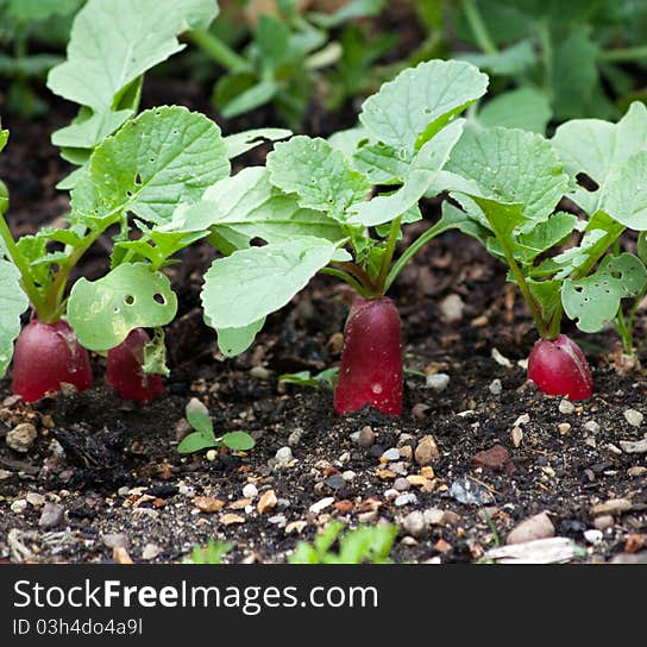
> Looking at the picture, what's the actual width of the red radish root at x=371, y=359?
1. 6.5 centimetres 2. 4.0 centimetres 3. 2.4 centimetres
3
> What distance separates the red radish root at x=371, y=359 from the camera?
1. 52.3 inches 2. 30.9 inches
2
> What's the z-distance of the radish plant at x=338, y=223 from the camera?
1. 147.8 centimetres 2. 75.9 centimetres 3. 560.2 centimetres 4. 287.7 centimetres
2
